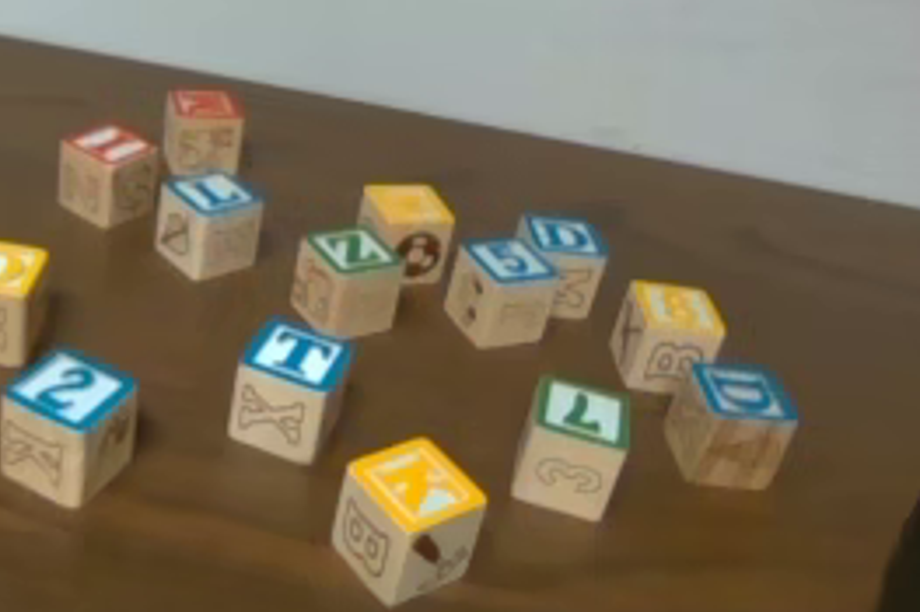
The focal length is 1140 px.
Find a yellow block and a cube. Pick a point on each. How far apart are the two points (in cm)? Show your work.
Yellow block: pixel (414, 477), depth: about 31.5 cm
Cube: pixel (288, 389), depth: about 35.0 cm
Difference in the image plane: about 4.1 cm
Depth difference = 35.0 - 31.5 = 3.5 cm
Straight-line distance = sqrt(difference in the image plane^2 + depth difference^2) = sqrt(4.1^2 + 3.5^2) = 5.4 cm
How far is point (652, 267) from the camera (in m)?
0.50
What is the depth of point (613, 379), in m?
0.42
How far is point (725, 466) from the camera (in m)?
0.38
